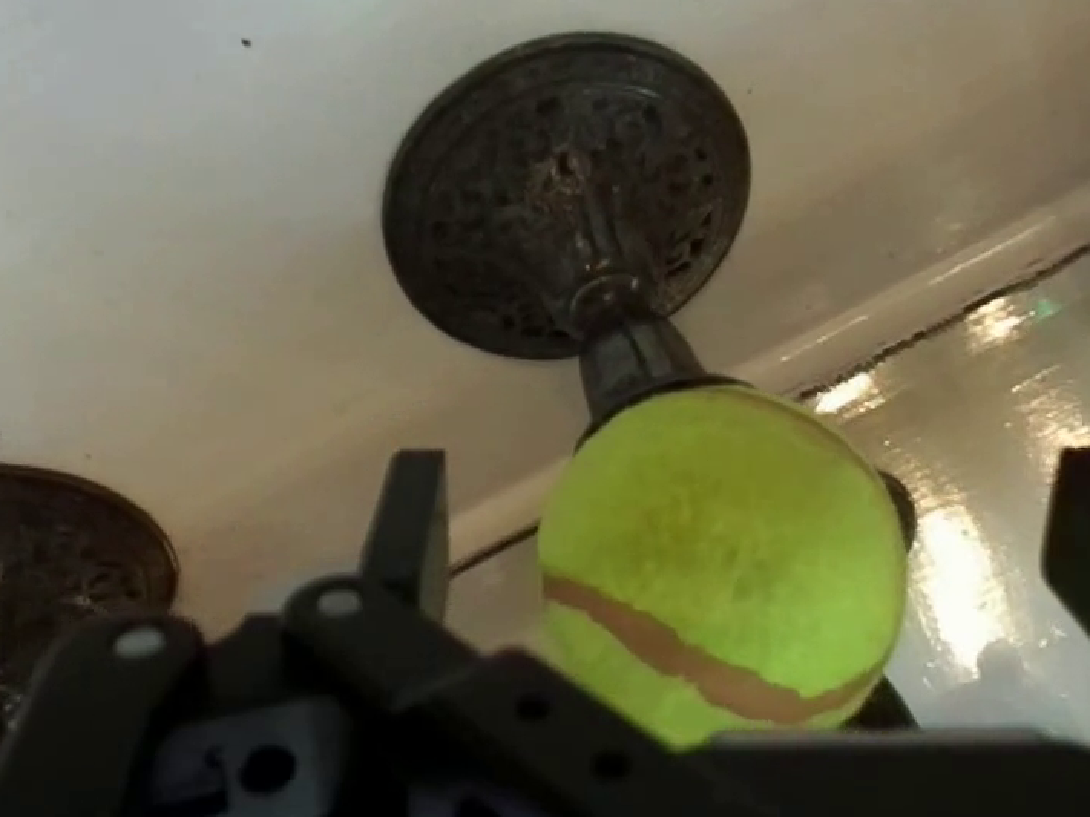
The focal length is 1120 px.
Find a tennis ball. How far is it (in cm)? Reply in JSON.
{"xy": [722, 531], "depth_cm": 16.9}
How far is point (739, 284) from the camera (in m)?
0.311
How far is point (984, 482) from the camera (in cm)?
39.6
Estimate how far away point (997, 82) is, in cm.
28.5
